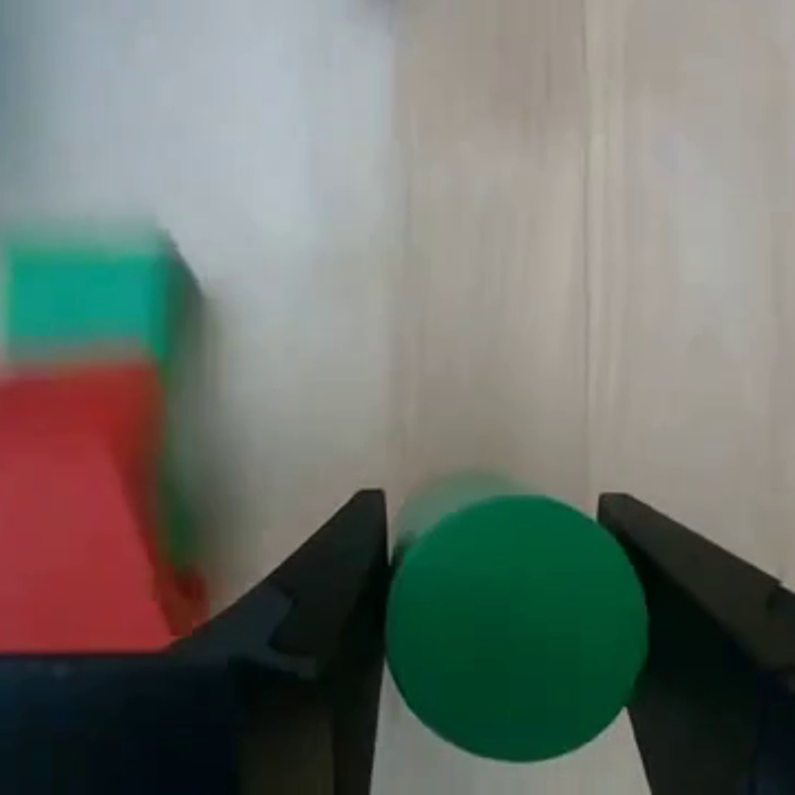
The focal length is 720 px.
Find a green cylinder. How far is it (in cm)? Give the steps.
Location: (520, 617)
Edge pixels: (390, 607), (645, 631)
Size in the image = √((645 − 390)² + (631 − 607)²) = 256 px
Physical size ≈ 2.7 cm
Depth = focal length × physical size / size in the image = 720 × 2.7 / 256 = 7.6 cm
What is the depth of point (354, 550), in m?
0.084
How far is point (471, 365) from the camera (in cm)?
16.4
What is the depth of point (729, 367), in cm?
17.1
